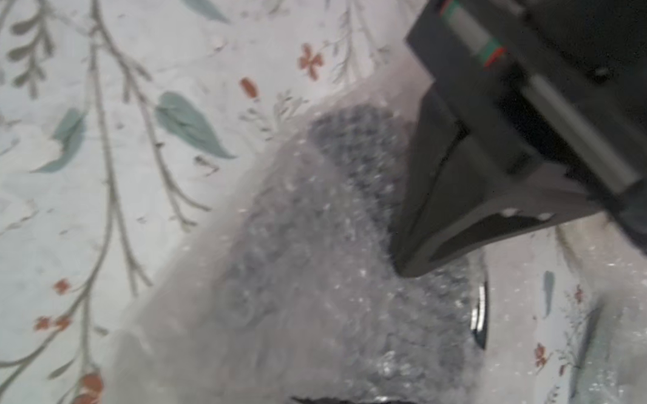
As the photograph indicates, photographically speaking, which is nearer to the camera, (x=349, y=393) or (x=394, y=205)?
(x=349, y=393)

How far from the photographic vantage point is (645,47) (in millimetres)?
115

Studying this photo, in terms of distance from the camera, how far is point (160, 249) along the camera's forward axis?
132 millimetres

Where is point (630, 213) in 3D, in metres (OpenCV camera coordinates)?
(0.078, 0.003, 0.111)

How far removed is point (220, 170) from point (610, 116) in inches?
4.65

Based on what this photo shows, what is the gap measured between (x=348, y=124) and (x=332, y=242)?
0.046m

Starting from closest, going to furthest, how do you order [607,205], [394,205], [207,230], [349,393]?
[607,205] → [207,230] → [349,393] → [394,205]

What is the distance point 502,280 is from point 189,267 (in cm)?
21.6

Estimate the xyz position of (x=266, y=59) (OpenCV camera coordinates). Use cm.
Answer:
(-2.4, -5.4, 17.1)

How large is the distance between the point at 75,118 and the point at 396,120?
0.411ft

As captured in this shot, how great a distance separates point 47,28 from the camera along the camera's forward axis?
0.119 metres

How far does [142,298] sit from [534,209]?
13.2 cm

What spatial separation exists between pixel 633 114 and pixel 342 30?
0.124 m

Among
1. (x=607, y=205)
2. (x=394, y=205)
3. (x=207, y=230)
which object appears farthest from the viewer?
(x=394, y=205)

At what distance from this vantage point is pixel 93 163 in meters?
0.122

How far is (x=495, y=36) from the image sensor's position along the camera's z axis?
131mm

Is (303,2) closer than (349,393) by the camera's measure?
No

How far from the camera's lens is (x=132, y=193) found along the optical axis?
0.421 ft

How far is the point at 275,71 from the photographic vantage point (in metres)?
0.173

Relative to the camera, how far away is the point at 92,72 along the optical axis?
126 mm

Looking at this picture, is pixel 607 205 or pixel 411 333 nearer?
pixel 607 205

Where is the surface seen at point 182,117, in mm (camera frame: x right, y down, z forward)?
(-50, -28, 143)

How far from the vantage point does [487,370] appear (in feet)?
0.824
